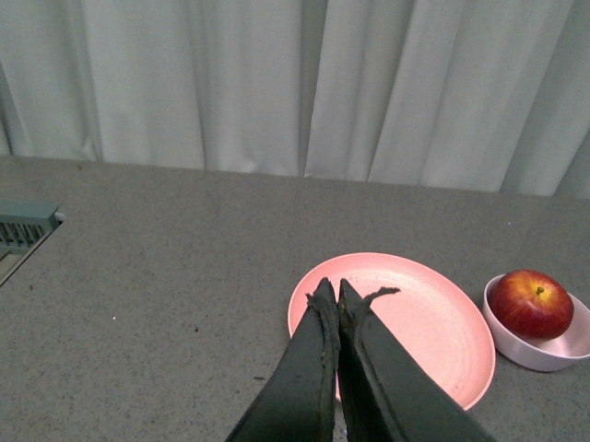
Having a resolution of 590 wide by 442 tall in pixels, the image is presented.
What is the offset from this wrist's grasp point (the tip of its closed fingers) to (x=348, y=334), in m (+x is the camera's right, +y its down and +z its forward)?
(0.001, 0.005, -0.021)

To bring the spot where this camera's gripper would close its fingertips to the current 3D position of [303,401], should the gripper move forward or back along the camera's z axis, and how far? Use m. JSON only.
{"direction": "back", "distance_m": 0.041}

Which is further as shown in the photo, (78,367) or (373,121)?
(373,121)

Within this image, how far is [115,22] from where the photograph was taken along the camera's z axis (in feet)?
1.925

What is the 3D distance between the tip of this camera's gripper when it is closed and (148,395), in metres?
0.326

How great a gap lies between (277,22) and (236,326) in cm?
46.4

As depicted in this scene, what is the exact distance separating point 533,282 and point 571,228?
32.4 centimetres

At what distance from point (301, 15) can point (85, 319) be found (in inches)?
21.08

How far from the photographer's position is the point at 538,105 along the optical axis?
0.652 m

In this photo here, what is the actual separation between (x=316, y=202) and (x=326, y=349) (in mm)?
589

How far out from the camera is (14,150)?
0.742 metres

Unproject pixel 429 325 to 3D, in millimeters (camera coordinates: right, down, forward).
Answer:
(160, 117, 435)

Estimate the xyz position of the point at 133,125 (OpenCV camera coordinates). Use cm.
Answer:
(-30.4, -19.1, 69.2)

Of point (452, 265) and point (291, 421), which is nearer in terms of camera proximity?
point (291, 421)

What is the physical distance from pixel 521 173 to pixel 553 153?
0.208ft

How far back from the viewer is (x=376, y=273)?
49.4cm

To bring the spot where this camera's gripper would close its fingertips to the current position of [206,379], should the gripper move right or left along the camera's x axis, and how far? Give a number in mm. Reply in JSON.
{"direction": "left", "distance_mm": 98}

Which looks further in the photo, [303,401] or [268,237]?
[268,237]

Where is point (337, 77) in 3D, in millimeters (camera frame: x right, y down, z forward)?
(73, -249, 613)

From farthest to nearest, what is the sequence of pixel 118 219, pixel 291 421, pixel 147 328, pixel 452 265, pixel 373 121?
pixel 373 121
pixel 118 219
pixel 452 265
pixel 147 328
pixel 291 421

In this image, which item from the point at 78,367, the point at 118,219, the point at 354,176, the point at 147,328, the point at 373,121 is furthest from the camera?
the point at 354,176

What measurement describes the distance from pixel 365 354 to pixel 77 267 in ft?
1.703

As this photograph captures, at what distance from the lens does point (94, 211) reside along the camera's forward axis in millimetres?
599

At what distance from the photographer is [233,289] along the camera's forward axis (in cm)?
47.2

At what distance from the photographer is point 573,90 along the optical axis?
0.622 m

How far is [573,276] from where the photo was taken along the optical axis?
540 millimetres

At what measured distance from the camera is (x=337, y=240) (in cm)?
56.8
